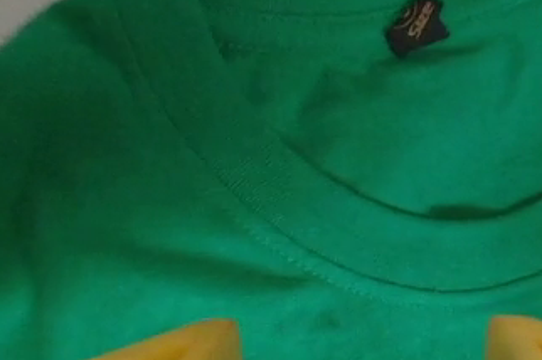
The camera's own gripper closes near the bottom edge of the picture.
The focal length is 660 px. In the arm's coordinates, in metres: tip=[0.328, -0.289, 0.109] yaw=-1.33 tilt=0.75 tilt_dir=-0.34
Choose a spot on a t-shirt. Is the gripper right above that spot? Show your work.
T-shirt: at (364, 209)
Spot straight below the gripper: (237, 298)
Offset right in the picture ≈ 0.033 m
Offset up in the picture ≈ 0.020 m
Picture right, in the arm's axes = (cos(yaw), sin(yaw)) = (cos(-1.33), sin(-1.33)) = (0.238, -0.971)
Picture up, in the arm's axes = (-sin(yaw), cos(yaw)) = (0.971, 0.238)
Move = offset right × picture right + offset up × picture up = 0.033 × (0.238, -0.971) + 0.020 × (0.971, 0.238) = (0.027, -0.027) m
New position = tip + move = (0.328, -0.289) + (0.027, -0.027) = (0.355, -0.316) m
Distance to move = √(0.027² + (-0.027)²) = 0.038 m
Lined up (within 0.02 m)? 0.038 ≥ 0.02, so no
